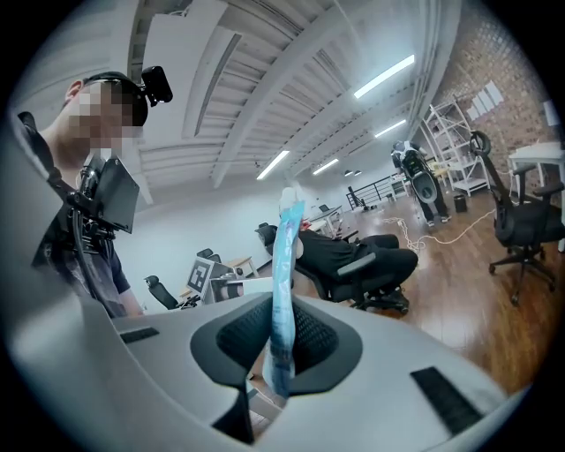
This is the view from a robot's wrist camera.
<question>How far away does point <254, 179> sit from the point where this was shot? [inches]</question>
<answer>Depth: 166.2 inches.</answer>
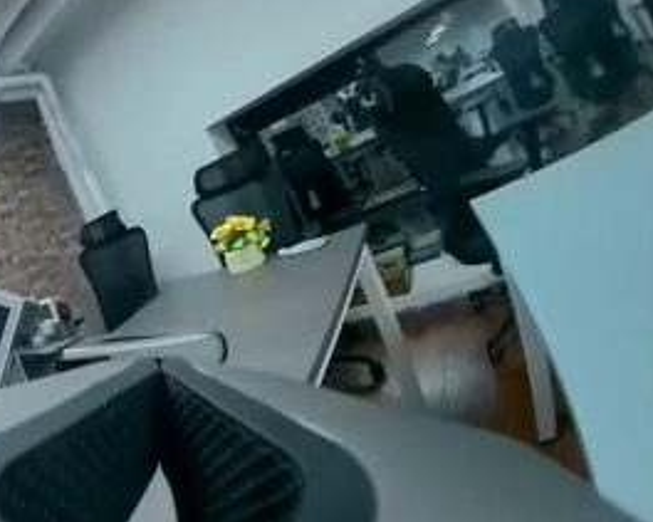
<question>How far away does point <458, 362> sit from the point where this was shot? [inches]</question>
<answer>Depth: 62.4 inches.</answer>
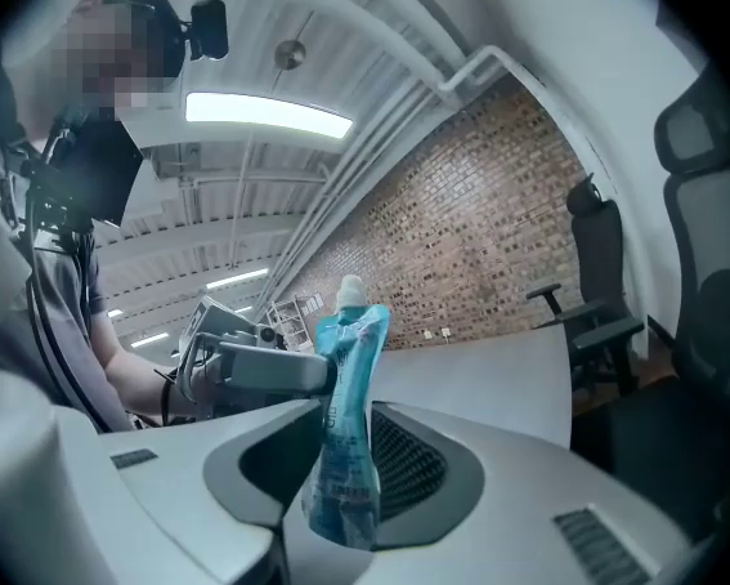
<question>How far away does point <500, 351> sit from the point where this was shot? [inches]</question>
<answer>Depth: 19.1 inches.</answer>
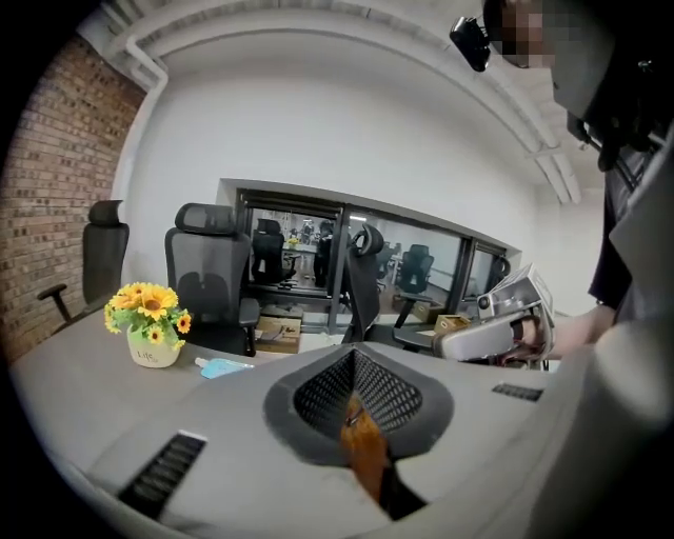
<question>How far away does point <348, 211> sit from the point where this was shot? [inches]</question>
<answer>Depth: 51.3 inches.</answer>
